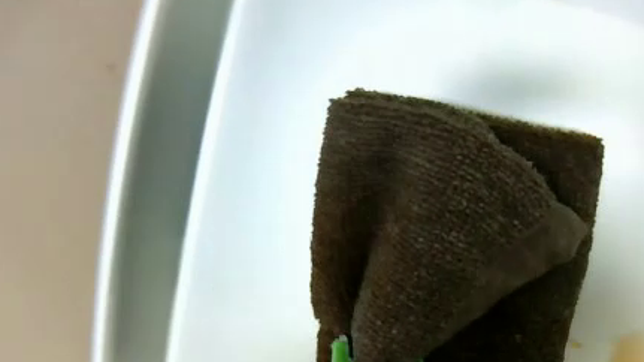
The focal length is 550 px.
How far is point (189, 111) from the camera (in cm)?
16.1
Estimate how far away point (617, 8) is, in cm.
14.0
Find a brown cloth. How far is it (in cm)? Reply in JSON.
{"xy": [449, 207], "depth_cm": 12.2}
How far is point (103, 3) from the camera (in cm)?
17.5
